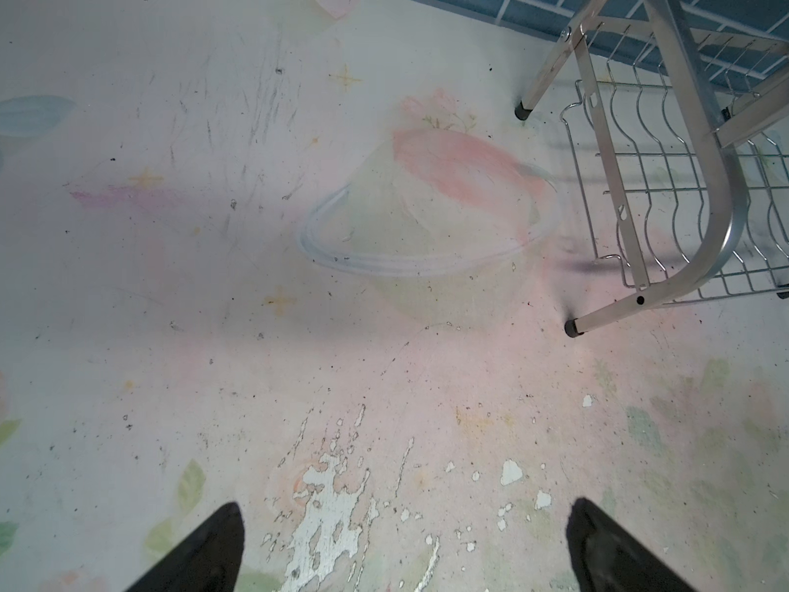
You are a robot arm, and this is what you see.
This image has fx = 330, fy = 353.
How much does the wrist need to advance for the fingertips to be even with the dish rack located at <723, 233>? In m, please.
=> 0.127
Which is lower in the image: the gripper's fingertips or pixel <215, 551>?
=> pixel <215, 551>
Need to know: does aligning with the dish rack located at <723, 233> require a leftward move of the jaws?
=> no
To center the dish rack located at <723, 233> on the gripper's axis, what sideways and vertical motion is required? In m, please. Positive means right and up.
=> (0.182, 0.043)
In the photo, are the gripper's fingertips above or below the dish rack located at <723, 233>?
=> below
